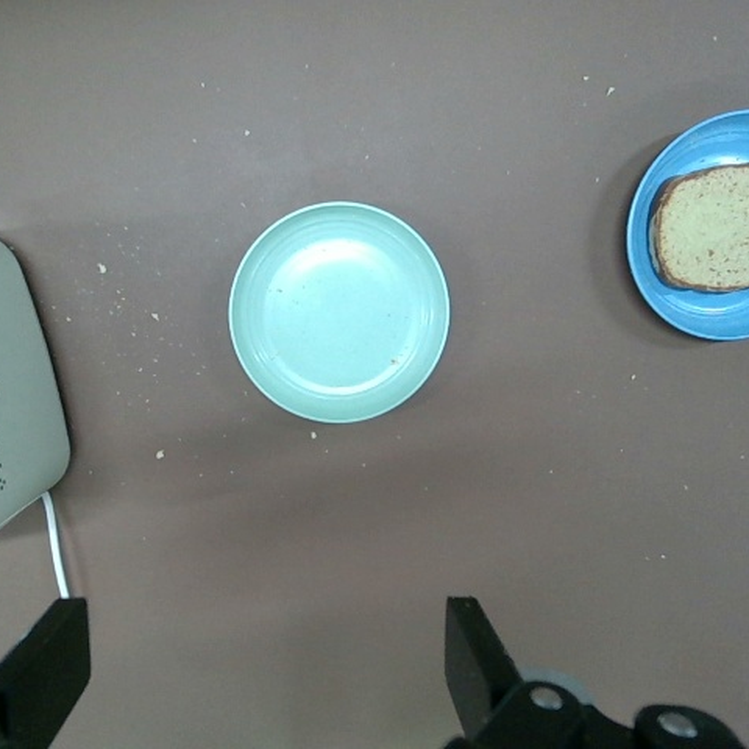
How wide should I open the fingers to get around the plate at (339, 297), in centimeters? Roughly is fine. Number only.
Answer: 20
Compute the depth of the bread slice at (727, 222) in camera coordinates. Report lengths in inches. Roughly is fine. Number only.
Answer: 21
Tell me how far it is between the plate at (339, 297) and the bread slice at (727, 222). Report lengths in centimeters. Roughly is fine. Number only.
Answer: 35
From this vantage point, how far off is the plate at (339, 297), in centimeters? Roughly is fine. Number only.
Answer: 56
